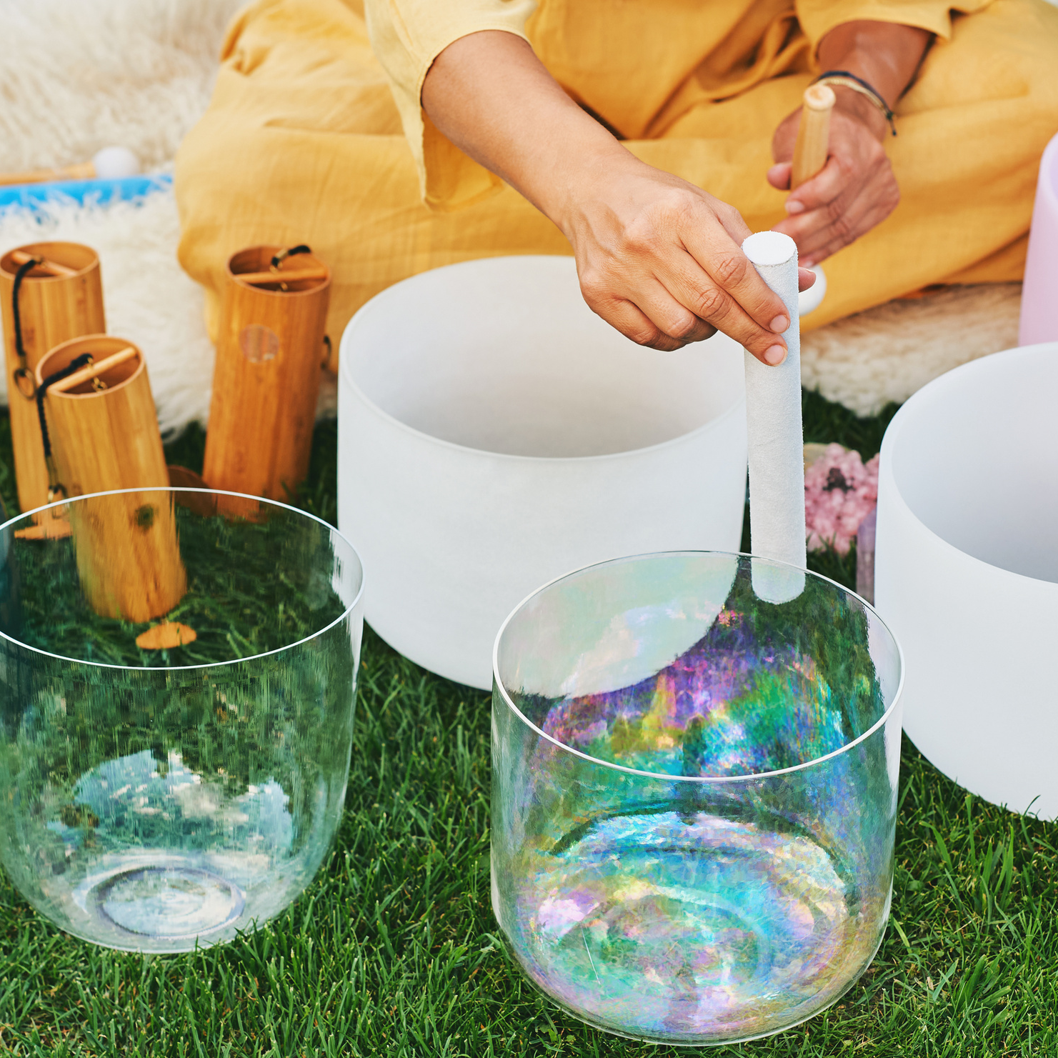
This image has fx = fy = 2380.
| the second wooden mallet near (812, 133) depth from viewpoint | 1.5 m |
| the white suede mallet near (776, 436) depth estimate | 1.2 m |
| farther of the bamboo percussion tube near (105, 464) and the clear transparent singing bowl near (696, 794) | the bamboo percussion tube |
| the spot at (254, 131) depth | 1.7 m |
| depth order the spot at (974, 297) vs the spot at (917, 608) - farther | the spot at (974, 297) |
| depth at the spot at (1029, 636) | 1.3 m |
